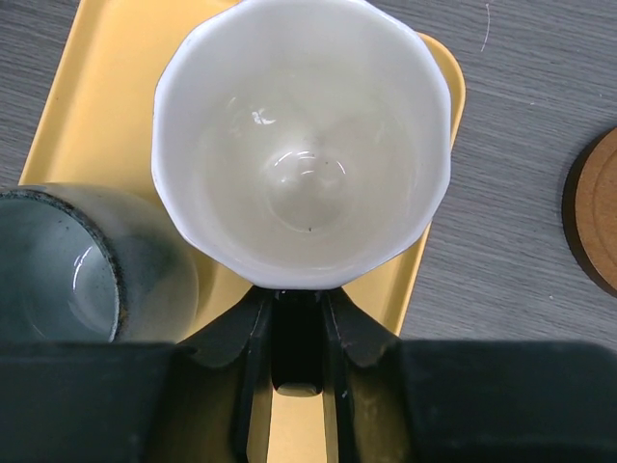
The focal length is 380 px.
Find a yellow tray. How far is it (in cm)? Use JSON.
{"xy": [94, 127], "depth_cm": 21.8}
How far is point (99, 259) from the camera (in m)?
0.205
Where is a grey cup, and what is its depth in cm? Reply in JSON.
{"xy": [97, 269], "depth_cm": 20.5}
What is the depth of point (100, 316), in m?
0.202
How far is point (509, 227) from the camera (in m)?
0.212
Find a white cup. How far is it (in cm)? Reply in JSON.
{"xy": [301, 139], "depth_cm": 13.4}
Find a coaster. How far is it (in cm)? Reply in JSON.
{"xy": [590, 190], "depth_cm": 20.2}
